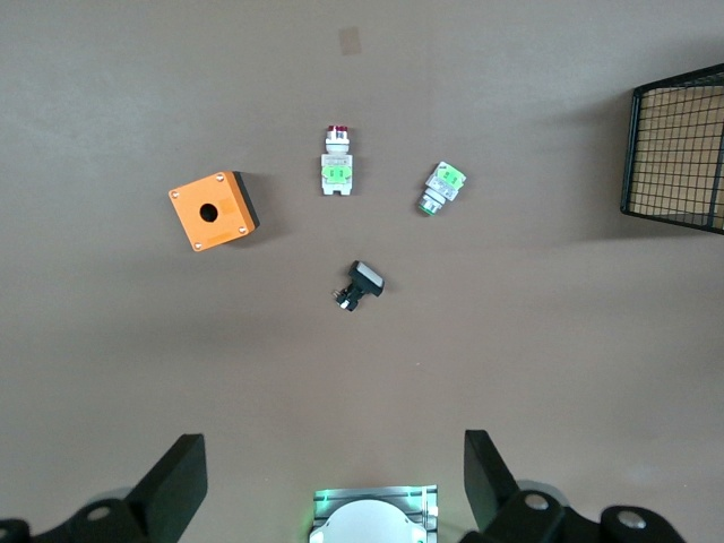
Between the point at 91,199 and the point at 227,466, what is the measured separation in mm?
434

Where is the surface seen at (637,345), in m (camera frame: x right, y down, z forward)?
(0.395, 0.100, 0.632)

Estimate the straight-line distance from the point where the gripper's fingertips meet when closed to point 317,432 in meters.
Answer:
0.531

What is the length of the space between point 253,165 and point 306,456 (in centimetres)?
43.7

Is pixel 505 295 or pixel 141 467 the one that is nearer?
pixel 505 295

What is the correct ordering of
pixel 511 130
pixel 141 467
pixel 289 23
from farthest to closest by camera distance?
pixel 141 467, pixel 511 130, pixel 289 23

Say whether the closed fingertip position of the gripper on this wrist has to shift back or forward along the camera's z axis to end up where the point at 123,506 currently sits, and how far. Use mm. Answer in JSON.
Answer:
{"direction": "back", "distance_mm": 57}

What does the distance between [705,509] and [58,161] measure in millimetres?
1091

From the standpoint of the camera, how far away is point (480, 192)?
571mm

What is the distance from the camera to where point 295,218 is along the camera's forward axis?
0.577 metres

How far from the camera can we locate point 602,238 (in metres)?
0.589

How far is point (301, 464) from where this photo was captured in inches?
26.63

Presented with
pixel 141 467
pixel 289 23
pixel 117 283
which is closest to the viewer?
pixel 289 23

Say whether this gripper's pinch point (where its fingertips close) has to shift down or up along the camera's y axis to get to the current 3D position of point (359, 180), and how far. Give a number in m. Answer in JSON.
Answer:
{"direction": "up", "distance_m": 0.186}

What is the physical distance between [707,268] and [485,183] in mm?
338

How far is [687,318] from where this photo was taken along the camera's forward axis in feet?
2.039

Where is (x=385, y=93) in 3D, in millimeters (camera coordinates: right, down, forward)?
(24, -225, 538)

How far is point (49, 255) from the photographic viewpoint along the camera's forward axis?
1.917 feet

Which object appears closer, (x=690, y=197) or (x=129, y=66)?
(x=129, y=66)

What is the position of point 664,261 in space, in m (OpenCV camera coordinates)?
(0.412, -0.020, 0.599)

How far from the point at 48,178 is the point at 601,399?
2.719ft

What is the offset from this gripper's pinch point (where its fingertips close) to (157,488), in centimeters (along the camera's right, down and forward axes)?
(-4.5, -0.6, -4.9)

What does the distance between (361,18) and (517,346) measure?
478mm

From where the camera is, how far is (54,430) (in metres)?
0.655

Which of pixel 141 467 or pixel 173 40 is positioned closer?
pixel 173 40

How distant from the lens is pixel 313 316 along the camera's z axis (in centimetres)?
61.3

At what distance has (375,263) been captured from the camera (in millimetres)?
594
